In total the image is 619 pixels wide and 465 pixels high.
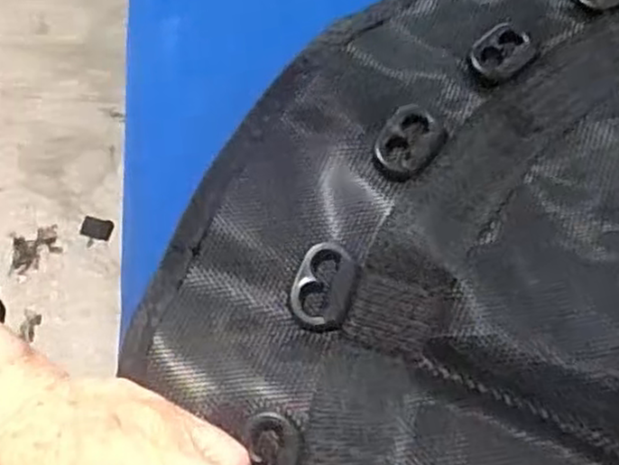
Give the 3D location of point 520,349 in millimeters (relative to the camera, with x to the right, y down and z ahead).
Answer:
(89, 49, 337)

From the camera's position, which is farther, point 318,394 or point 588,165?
point 588,165

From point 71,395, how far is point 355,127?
7.11 inches

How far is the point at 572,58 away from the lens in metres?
0.402

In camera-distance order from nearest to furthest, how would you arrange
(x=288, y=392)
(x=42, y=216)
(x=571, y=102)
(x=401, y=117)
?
(x=288, y=392), (x=401, y=117), (x=571, y=102), (x=42, y=216)

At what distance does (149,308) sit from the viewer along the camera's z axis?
32.7 centimetres

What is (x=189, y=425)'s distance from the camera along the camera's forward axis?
0.958 feet

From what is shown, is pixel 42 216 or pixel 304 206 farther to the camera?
pixel 42 216

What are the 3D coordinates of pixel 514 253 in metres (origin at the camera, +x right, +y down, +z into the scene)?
(0.092, 0.008, 0.349)

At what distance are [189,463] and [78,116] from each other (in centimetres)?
101.8

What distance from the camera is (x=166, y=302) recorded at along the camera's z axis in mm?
329

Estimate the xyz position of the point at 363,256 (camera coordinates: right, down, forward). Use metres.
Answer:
(0.024, 0.011, 0.340)

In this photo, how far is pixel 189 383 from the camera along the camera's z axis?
12.45 inches

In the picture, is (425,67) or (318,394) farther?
(425,67)

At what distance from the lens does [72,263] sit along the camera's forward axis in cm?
109.1

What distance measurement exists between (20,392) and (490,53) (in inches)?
11.35

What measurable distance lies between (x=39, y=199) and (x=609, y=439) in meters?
0.978

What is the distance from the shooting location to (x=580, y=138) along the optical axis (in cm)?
38.6

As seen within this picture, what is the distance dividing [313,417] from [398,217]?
3.86 inches

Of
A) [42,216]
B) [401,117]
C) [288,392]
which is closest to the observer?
[288,392]

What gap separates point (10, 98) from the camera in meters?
1.179

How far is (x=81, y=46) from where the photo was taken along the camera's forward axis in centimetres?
123.3

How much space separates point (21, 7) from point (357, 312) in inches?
46.25
